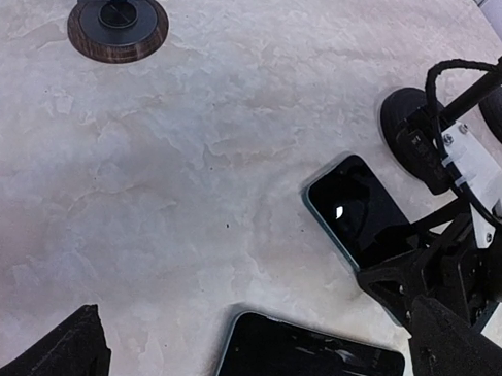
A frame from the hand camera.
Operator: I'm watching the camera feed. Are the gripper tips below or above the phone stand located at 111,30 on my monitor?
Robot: Below.
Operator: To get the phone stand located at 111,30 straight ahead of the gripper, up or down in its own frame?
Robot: Up.
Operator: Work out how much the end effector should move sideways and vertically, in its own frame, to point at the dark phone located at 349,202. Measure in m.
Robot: Right: 0.079 m and down: 0.082 m.
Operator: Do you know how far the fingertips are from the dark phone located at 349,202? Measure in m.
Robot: About 0.212 m.
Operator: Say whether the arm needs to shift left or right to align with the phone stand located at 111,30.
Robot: Left.
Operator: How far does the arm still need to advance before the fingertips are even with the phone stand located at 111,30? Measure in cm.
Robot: About 24.0 cm.
